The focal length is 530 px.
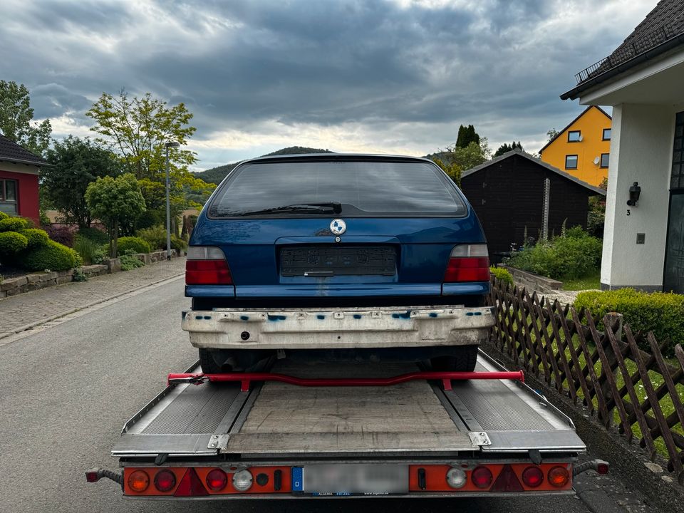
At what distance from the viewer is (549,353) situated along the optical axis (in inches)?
182

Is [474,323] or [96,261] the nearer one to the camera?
[474,323]

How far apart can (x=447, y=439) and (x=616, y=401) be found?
1.74 metres

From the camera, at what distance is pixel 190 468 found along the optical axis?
241 centimetres

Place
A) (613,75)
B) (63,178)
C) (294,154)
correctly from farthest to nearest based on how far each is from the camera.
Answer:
(63,178) > (613,75) > (294,154)

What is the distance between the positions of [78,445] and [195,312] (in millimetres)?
1899

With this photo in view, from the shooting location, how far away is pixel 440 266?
3055 mm

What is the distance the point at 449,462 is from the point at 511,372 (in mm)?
1227

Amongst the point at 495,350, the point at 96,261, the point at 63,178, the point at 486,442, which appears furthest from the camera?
the point at 63,178

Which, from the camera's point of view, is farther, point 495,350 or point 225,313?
point 495,350

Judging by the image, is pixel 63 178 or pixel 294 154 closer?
pixel 294 154

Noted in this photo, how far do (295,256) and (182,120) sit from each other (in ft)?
98.3

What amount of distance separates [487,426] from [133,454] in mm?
1702

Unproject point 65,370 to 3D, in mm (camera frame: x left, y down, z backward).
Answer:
(3129, 1296, -6047)

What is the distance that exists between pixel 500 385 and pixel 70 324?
308 inches

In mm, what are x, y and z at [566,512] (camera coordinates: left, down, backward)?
(-1261, 1441, -3002)

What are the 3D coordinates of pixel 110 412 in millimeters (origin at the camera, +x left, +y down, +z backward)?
(2013, 1355, -4645)

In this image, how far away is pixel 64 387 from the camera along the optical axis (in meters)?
5.39

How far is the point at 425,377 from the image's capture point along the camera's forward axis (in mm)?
3291

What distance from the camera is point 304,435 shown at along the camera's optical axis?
2592 millimetres

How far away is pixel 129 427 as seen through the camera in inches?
105

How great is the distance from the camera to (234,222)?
3092mm

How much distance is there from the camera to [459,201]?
326cm
